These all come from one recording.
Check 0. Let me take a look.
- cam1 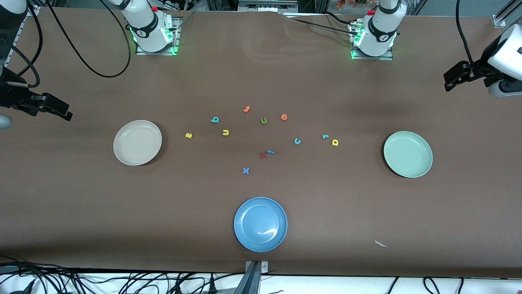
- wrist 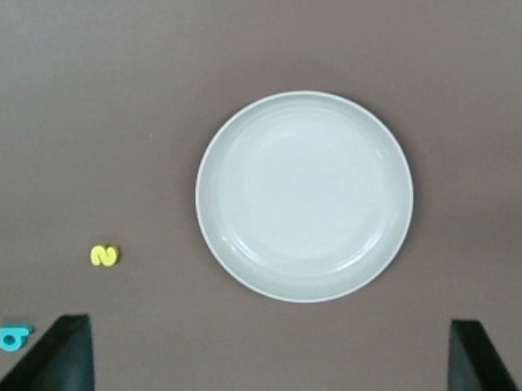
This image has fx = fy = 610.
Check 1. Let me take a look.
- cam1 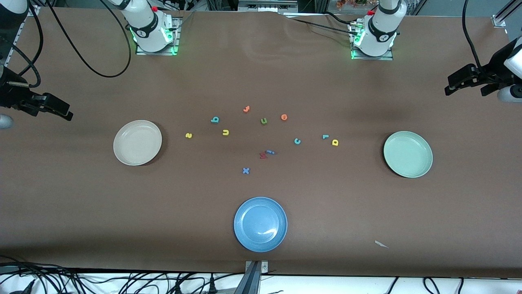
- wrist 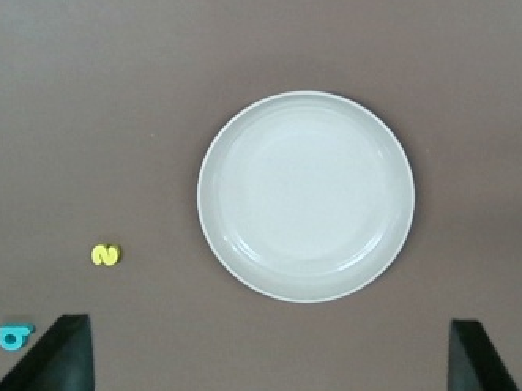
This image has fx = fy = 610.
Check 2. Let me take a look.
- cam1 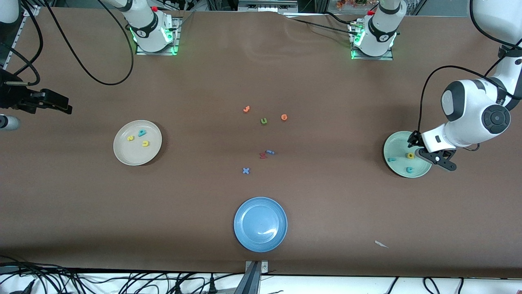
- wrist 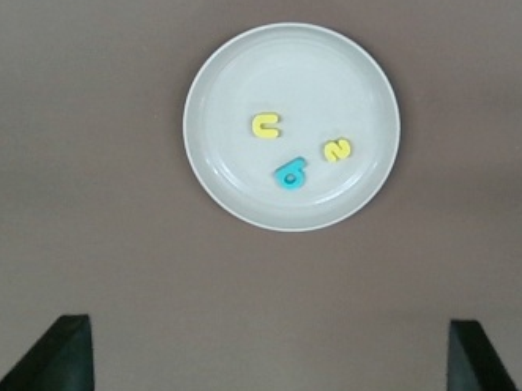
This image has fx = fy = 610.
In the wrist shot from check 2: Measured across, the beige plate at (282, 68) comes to 19.9 cm.
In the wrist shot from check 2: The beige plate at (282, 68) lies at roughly 56.6 cm from the camera.
